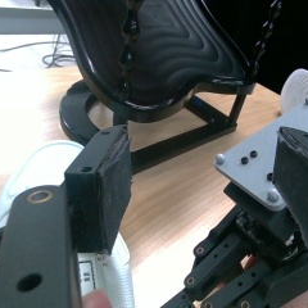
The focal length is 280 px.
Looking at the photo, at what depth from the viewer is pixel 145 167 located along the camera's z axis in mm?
369

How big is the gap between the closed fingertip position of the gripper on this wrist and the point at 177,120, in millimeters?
384

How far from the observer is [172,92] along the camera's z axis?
0.319 metres

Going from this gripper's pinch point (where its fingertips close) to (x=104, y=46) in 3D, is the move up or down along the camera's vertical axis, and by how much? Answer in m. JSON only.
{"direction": "up", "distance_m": 0.120}

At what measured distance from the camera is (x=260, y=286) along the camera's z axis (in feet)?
0.527

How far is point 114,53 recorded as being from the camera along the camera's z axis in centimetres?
31.6

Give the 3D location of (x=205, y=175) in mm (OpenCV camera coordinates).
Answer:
(73, 30, 384)

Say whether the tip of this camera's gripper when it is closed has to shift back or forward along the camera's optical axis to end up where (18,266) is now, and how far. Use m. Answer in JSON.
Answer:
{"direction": "back", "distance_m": 0.054}

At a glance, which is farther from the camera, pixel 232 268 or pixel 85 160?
pixel 232 268

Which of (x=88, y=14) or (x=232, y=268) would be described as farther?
(x=88, y=14)

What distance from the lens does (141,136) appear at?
0.430 m

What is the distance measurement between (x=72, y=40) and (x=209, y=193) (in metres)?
0.238

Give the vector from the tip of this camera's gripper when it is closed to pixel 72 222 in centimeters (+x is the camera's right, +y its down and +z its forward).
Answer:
(-4.5, 1.8, -2.8)

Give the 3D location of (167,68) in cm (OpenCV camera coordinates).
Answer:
(1.8, -10.9, 35.6)

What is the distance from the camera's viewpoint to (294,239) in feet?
0.536

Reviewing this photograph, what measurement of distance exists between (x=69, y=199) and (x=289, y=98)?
55.7 cm

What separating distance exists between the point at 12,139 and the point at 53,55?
6.639 ft

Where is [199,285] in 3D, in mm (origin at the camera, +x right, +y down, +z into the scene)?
(31, 89, 185)

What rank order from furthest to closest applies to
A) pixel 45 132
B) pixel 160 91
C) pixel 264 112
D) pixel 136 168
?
pixel 264 112 > pixel 45 132 > pixel 136 168 > pixel 160 91

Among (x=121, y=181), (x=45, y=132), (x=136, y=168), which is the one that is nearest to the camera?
(x=121, y=181)

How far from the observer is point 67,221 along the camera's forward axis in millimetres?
68

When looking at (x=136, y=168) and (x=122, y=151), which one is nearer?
(x=122, y=151)

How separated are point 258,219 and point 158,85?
0.216 meters

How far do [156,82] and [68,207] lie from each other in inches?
11.01

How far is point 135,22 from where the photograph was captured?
247 millimetres

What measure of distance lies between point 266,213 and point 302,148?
0.086m

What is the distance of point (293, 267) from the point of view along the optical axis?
157 millimetres
